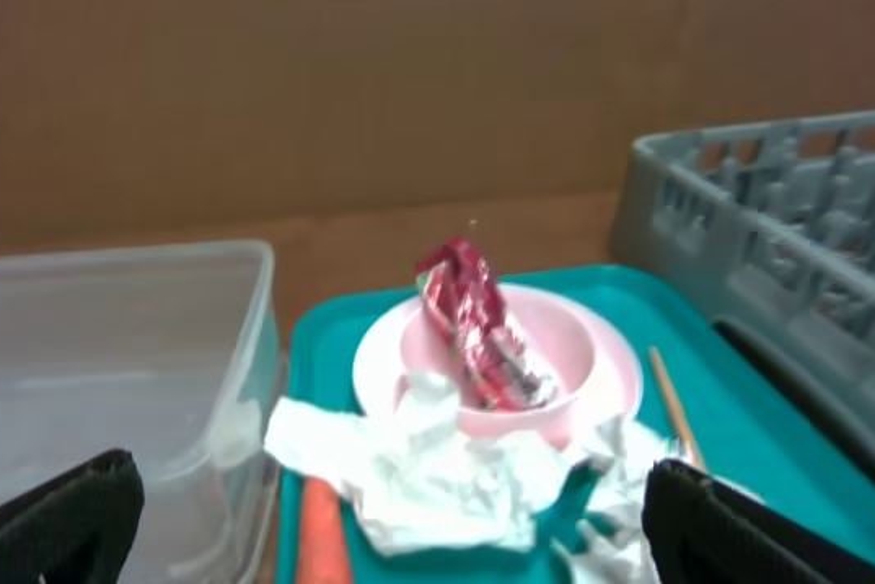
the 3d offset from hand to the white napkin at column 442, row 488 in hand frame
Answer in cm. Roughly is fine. Right 2 centimetres, down 13 centimetres, forward 12 centimetres
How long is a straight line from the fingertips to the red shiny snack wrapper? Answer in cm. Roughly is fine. Approximately 26 centimetres
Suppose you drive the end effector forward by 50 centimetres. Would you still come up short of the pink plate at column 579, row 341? No
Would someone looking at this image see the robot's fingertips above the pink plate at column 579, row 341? No
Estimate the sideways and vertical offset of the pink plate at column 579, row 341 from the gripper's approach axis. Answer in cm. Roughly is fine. Right 12 centimetres, down 10 centimetres
